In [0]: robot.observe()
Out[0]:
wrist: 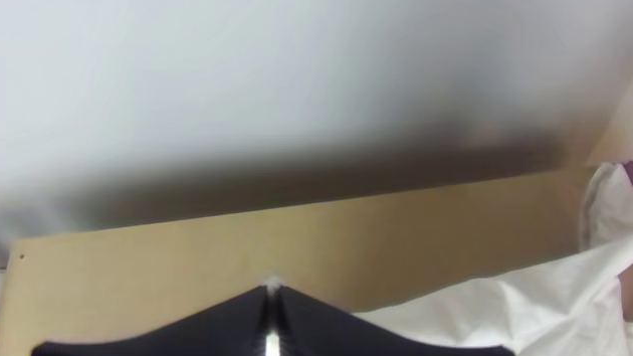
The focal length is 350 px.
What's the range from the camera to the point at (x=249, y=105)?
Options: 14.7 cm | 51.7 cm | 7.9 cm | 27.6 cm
51.7 cm

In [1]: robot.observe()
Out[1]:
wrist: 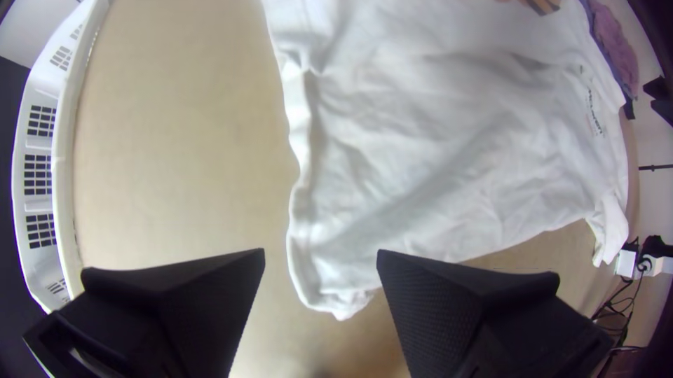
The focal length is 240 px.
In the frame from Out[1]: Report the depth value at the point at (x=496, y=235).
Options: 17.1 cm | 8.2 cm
17.1 cm

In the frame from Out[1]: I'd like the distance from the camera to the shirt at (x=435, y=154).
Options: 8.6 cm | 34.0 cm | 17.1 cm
17.1 cm

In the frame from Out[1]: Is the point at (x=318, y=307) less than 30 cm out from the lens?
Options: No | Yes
Yes

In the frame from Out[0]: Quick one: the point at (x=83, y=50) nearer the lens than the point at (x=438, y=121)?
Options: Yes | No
Yes

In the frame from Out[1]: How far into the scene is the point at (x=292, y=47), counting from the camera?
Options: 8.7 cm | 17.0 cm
17.0 cm

